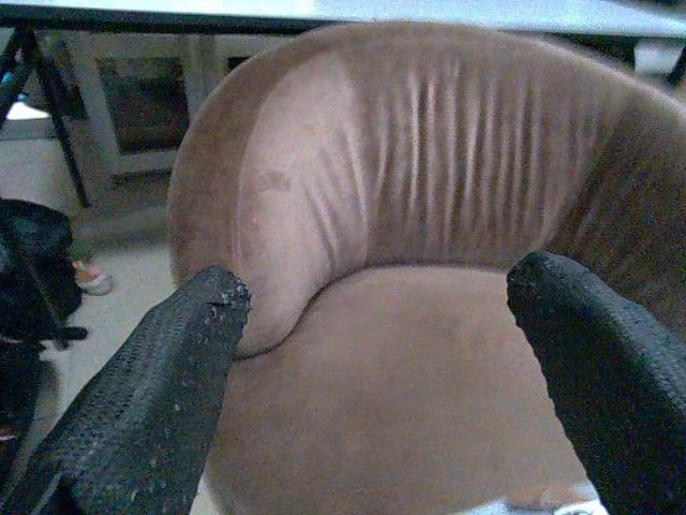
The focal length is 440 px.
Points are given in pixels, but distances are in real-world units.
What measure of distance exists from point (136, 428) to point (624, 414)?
0.233 ft

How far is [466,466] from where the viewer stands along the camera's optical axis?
1.651ft

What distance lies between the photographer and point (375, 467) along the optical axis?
49.9 centimetres

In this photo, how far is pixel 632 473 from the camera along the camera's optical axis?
6.5 centimetres

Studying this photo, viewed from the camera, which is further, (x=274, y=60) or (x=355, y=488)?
(x=274, y=60)

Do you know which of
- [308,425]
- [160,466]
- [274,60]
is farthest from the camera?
[274,60]

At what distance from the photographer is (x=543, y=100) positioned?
2.373 feet

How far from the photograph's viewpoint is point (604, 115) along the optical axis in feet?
2.356

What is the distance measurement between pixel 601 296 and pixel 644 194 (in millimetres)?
751

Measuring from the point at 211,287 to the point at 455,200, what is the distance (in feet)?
2.317

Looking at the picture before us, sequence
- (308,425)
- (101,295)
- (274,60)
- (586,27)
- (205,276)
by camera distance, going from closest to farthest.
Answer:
(205,276), (308,425), (274,60), (586,27), (101,295)

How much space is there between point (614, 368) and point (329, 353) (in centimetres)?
57.2

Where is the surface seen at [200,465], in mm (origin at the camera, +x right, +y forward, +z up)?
(-25, 77, -36)

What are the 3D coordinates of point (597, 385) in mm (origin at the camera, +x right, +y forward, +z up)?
(42, 72, -21)

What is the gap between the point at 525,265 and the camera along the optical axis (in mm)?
100

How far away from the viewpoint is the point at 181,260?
50.6cm

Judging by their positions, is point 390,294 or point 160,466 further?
point 390,294

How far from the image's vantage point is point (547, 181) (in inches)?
29.38

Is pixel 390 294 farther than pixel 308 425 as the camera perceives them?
Yes

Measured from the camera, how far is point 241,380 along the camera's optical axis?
0.592 m

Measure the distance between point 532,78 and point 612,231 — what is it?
0.286 meters

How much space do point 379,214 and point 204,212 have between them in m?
0.323

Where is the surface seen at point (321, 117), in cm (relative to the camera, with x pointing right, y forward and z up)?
(-3.4, 62.0, 20.0)
